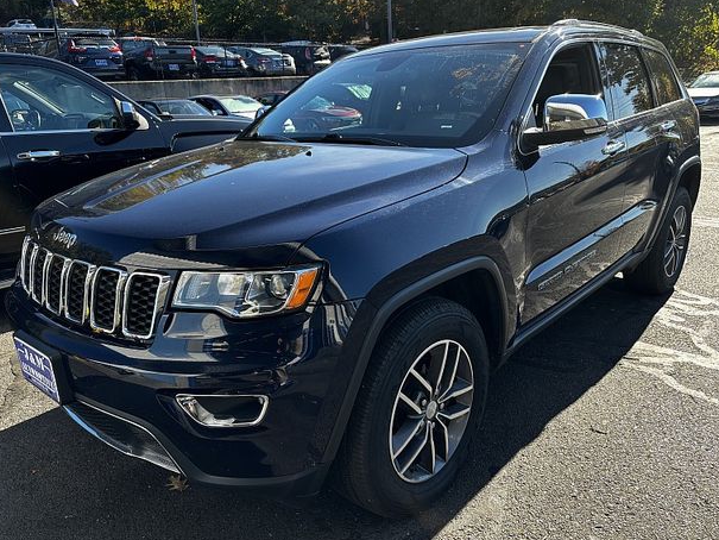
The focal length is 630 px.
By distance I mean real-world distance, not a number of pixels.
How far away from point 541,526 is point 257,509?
110 centimetres

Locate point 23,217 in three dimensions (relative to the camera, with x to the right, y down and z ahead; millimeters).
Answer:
(-2393, -376, 4425)

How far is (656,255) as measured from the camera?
4.49m

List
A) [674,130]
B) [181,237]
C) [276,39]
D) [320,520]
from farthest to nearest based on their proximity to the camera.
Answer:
1. [276,39]
2. [674,130]
3. [320,520]
4. [181,237]

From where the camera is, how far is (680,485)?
257 cm

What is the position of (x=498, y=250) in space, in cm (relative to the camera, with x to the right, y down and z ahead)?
(56, -8, 254)

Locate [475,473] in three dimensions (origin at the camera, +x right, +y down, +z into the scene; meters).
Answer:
(0.50, 0.87, 2.69)

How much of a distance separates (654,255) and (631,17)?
2793cm

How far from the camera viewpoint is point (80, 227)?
2.22m

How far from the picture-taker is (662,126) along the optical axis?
13.7 feet

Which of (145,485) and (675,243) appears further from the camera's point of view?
(675,243)

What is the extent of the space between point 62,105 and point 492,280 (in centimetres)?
381

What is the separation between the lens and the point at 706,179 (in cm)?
967

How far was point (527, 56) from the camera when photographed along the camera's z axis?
9.86 feet

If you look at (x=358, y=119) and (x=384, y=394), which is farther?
(x=358, y=119)

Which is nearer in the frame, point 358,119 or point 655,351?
point 358,119

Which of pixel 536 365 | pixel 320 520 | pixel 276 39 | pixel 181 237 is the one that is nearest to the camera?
pixel 181 237

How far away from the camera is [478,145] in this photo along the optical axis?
2635mm

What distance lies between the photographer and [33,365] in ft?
7.62

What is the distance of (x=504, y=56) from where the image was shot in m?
3.07

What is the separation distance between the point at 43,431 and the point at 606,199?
317cm

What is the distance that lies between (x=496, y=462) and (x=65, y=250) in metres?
1.96

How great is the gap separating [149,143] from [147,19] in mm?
47612
